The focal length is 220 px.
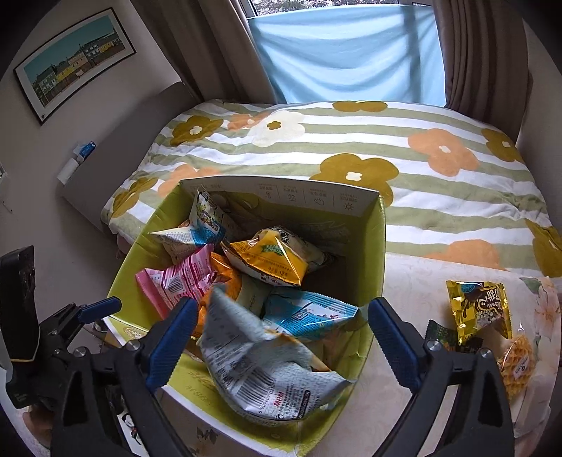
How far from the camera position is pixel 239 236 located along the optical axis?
0.333 m

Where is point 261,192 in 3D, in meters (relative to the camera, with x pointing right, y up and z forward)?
(-0.024, 0.061, 0.270)

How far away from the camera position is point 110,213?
0.784 metres

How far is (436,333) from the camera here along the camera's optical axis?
0.197 m

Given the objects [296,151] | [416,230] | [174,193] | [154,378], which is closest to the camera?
[154,378]

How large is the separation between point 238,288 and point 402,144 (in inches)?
29.66

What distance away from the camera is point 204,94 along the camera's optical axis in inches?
46.66

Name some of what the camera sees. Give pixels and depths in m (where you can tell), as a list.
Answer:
- flowered striped quilt [351,148]: 0.699 m
- open green cardboard box [377,253]: 0.171 m
- wrapped waffle [520,362]
- dark green packet [439,336]
- gold packet [481,306]
- floral table [421,292]: 0.241 m

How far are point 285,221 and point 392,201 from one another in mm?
413

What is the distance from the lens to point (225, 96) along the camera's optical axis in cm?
126.0

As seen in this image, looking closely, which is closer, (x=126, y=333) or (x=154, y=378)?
(x=154, y=378)

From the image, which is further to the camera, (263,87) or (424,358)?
(263,87)

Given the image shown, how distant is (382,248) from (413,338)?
0.104m

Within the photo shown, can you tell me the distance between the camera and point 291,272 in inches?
8.46

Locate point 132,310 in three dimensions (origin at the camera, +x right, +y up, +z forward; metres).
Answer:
(-0.217, -0.103, 0.250)

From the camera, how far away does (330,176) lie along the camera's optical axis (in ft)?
2.128

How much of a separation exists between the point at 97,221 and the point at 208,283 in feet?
3.472

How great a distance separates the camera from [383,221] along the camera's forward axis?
17.6 centimetres
